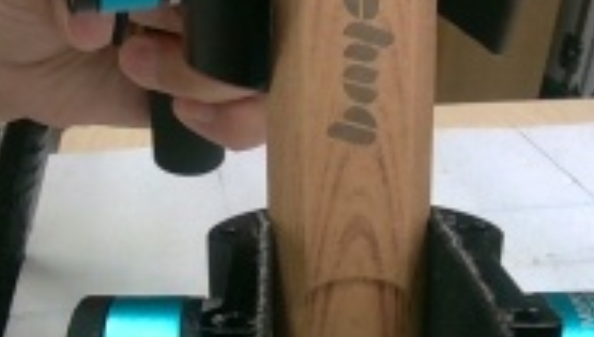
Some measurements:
[request] Which has the larger distance to the camera, pixel column 550, row 146 or pixel column 499, row 75?
[reply] Pixel column 499, row 75
[request] Which has the larger distance to the camera, pixel column 537, row 332 or pixel column 579, row 235?
[reply] Pixel column 579, row 235
[request] Which has the larger distance to the camera, pixel column 335, row 46 or pixel column 585, row 210?
[reply] Pixel column 585, row 210
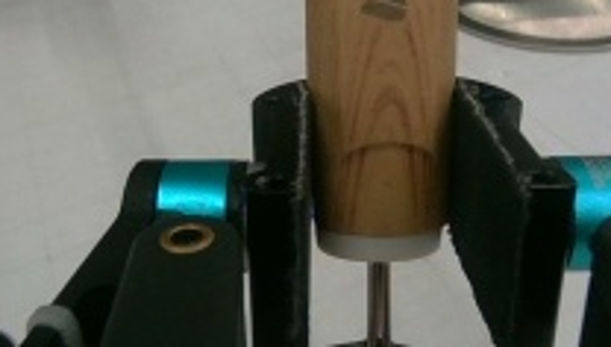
[request] Which has the larger distance to the camera, pixel column 113, row 266 or pixel column 113, row 130?
[reply] Pixel column 113, row 130
[request] Which has the larger distance to the camera, pixel column 63, row 216 or pixel column 486, row 148?
[reply] Pixel column 63, row 216
[request] Which has the larger distance to the camera, pixel column 474, row 22 or pixel column 165, row 248?
[reply] Pixel column 474, row 22
